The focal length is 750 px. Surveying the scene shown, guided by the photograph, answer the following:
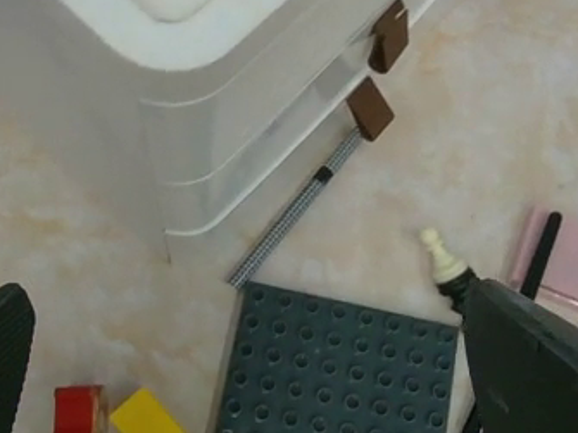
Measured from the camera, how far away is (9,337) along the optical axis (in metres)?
0.132

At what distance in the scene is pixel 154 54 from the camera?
20.6 centimetres

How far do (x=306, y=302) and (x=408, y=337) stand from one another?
6.2 cm

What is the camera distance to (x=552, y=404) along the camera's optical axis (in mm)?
109

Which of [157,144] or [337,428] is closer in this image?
[157,144]

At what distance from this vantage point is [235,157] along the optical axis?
309 millimetres

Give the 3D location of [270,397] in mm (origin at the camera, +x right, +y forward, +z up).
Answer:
(-11, 420, -101)

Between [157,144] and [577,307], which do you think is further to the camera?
[577,307]

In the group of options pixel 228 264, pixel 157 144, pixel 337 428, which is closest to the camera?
pixel 157 144

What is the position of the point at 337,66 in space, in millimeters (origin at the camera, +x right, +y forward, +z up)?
(22, 354, 71)

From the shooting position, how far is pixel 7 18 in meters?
0.265

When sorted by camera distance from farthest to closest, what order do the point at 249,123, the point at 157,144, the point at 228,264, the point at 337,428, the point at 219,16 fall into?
the point at 228,264
the point at 337,428
the point at 249,123
the point at 157,144
the point at 219,16

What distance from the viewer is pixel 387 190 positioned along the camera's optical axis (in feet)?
1.551

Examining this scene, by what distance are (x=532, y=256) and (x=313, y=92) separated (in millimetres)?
191

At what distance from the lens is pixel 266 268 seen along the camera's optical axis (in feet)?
1.477

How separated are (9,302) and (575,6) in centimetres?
49.4

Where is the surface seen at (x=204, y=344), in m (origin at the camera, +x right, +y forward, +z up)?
(-0.050, 0.434, -0.074)

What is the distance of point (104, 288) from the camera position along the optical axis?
436mm

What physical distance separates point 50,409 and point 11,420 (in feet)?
0.984

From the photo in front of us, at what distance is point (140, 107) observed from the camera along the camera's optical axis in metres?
0.229

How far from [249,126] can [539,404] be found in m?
0.194

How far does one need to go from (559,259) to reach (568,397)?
14.87 inches

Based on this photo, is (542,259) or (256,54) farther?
(542,259)
